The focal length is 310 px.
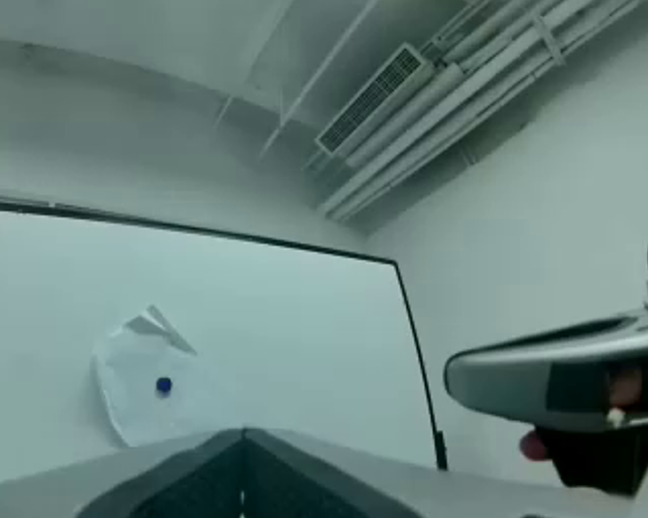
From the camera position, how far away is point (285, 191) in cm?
250.3

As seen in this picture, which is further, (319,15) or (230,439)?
(319,15)

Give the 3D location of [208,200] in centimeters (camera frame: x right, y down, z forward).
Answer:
(-77.6, -41.8, 198.6)

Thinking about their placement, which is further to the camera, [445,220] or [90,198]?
[445,220]

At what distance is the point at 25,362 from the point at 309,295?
655 millimetres

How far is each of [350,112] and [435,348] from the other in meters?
1.83

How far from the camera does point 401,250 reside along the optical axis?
8.923ft

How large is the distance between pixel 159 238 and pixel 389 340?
27.42 inches

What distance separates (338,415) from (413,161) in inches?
77.97

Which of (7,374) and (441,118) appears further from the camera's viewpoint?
(441,118)

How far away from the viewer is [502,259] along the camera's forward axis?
6.959ft

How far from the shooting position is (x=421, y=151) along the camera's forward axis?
2184 millimetres

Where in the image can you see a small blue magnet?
(163,386)

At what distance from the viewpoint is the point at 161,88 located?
1.98m

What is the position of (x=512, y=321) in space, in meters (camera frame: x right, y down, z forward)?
(1.290, 0.398, 2.009)

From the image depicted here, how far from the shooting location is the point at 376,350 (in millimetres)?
864

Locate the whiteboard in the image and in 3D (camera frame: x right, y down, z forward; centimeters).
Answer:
(285, 334), at (-8.6, 17.6, 70.3)

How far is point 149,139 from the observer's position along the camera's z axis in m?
1.85

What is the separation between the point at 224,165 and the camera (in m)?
2.20
